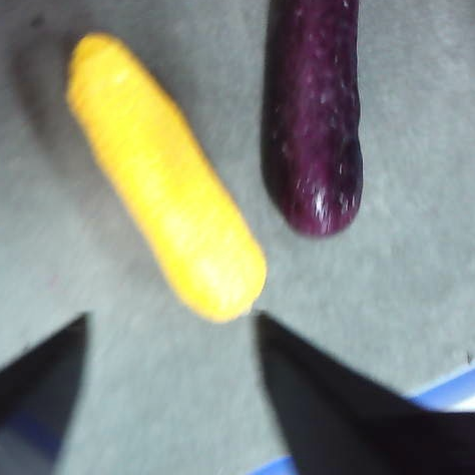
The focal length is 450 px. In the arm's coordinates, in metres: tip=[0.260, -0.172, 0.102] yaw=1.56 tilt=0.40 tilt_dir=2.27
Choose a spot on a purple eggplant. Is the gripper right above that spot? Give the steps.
Purple eggplant: at (311, 153)
Spot straight below the gripper: (114, 273)
Gap right in the picture ~ 0.085 m
Gap up in the picture ~ 0.056 m
Picture right, in the arm's axes = (cos(yaw), sin(yaw)) = (cos(1.56), sin(1.56)) = (0.011, 1.000)
Picture up, in the arm's axes = (-sin(yaw), cos(yaw)) = (-1.000, 0.011)
Move = gap right * picture right + gap up * picture up = 0.085 * (0.011, 1.000) + 0.056 * (-1.000, 0.011) = (-0.055, 0.086) m
Goal = tip + move = (0.260, -0.172) + (-0.055, 0.086) = (0.205, -0.086) m
Length of the move = sqrt((-0.055)**2 + 0.086**2) = 0.102 m
Lined up (within 0.02 m)? 0.102 >= 0.02, so no
